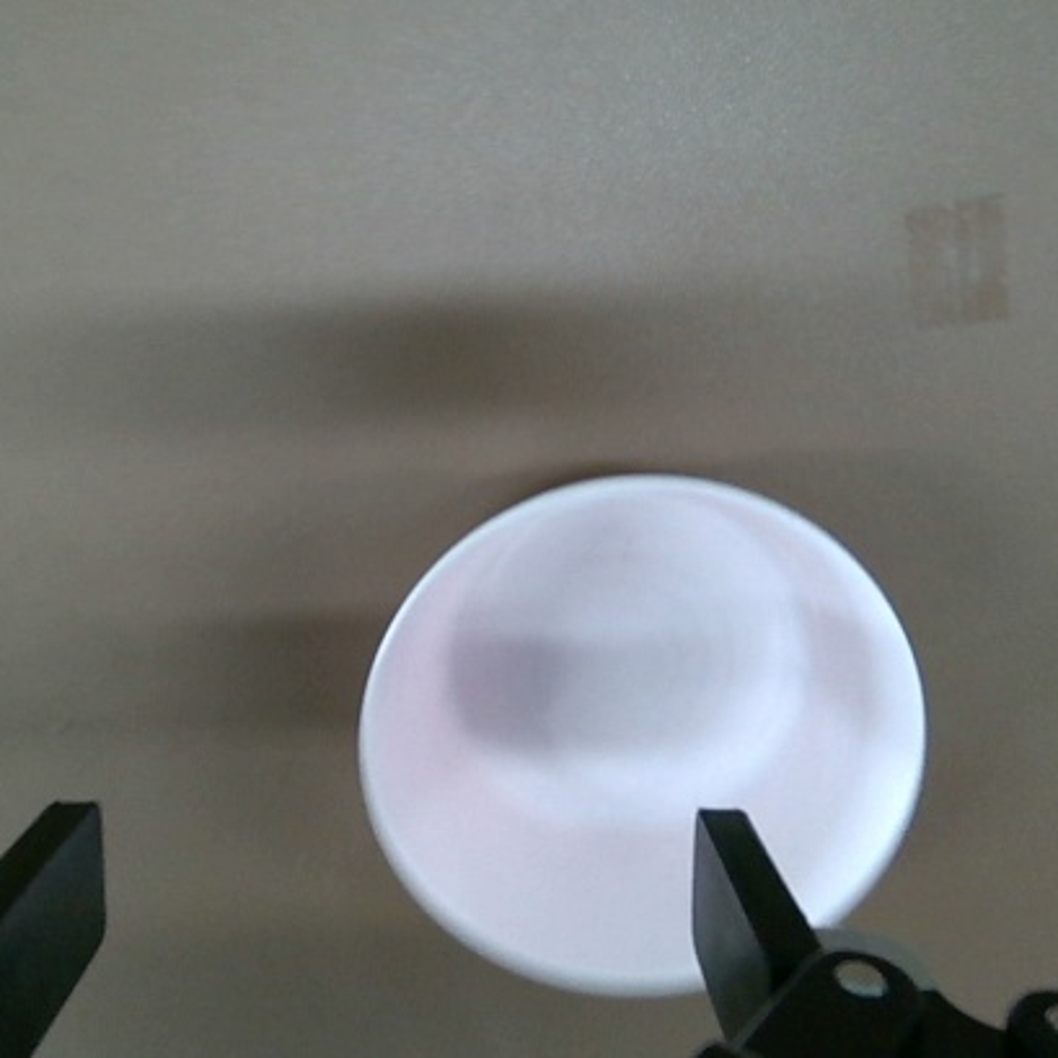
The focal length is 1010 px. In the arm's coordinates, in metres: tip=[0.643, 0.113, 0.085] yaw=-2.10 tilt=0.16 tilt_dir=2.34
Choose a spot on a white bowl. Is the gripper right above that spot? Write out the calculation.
White bowl: pixel (632, 655)
Going straight down, the gripper lands at: (436, 632)
Error right in the picture ≈ 0.048 m
Error up in the picture ≈ -0.011 m
Picture right, in the arm's axes = (cos(yaw), sin(yaw)) = (cos(-2.10), sin(-2.10)) = (-0.505, -0.863)
Picture up, in the arm's axes = (-sin(yaw), cos(yaw)) = (0.863, -0.505)
Move = error right × picture right + error up × picture up = 0.048 × (-0.505, -0.863) + (-0.011) × (0.863, -0.505) = (-0.034, -0.036) m
New position = tip + move = (0.643, 0.113) + (-0.034, -0.036) = (0.609, 0.077) m
Length of the move = √((-0.034)² + (-0.036)²) = 0.050 m
Lined up (within 0.02 m)? 0.050 ≥ 0.02, so no
